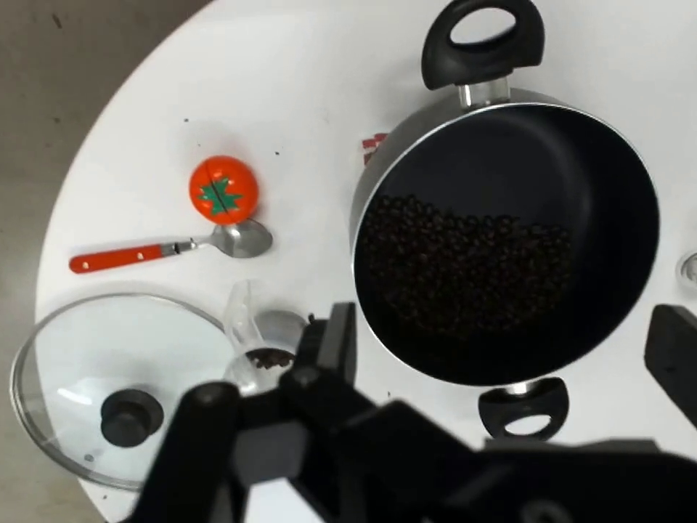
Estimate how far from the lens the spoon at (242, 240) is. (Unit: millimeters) 489 mm or so.
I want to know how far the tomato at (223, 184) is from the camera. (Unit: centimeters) The depth is 43.9 cm.
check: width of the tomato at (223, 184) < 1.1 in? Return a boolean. false
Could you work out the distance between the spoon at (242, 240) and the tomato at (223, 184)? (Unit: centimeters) My estimate is 6.7 cm.
